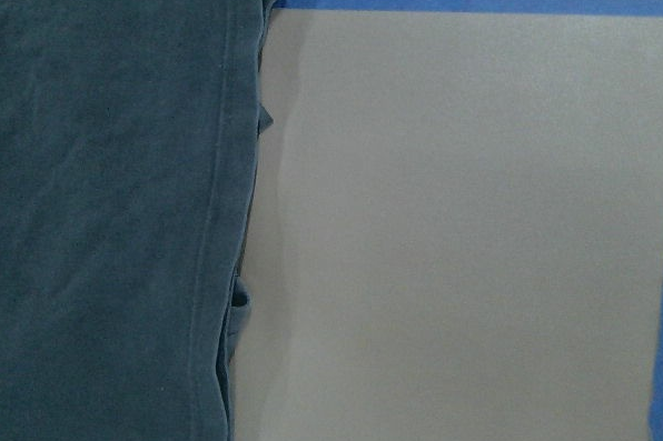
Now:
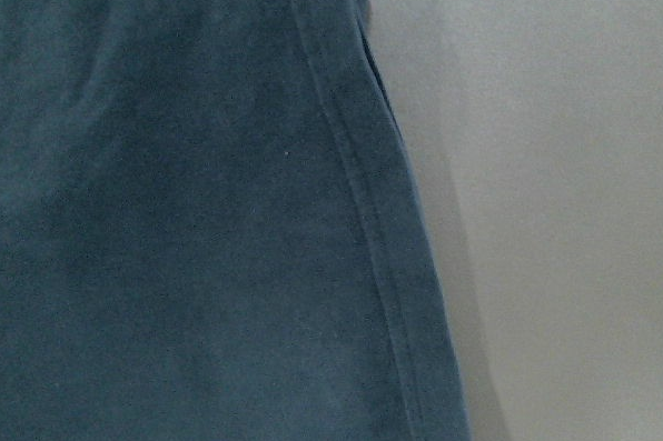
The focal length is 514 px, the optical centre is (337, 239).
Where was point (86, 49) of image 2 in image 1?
[67, 272]
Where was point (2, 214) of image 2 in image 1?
out of view
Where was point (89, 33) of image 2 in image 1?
[73, 264]
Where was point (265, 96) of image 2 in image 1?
[160, 354]
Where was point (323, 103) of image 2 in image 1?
[190, 377]
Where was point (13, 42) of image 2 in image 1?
[27, 245]
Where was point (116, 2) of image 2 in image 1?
[96, 253]
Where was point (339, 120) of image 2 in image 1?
[196, 392]
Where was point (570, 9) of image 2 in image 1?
[361, 380]
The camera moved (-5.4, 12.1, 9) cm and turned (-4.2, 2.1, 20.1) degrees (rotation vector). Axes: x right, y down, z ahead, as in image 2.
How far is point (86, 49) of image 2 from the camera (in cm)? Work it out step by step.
Same point in image 1: (67, 272)
Lens distortion: small
With the camera's turn undone = (67, 272) rotated by (4.2, -2.1, -20.1) degrees = (67, 330)
Parallax in y = 330 - 49 = 281 px
Pixels from centre = 330 - 239 = 91 px
Depth = (focal length * move down - pixels from centre * move ahead) / parallax = (514 * 12.1 - 91 * 9) / 281 = (6219.4 - 819) / 281 = 5400.4 / 281 = 19.2 cm
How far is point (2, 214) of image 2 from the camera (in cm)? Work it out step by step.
Same point in image 1: out of view, so can't triangulate
Depth by eye: about 19.9 cm
